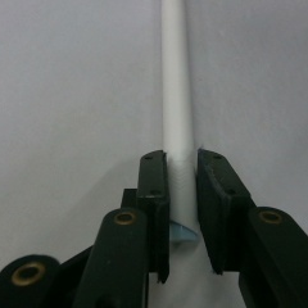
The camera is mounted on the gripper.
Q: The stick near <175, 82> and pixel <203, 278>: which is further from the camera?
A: the stick near <175, 82>
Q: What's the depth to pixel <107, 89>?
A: 13.6 centimeters
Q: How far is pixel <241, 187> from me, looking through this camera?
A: 7.5 centimeters
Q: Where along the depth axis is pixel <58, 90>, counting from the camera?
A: 13.5 centimeters
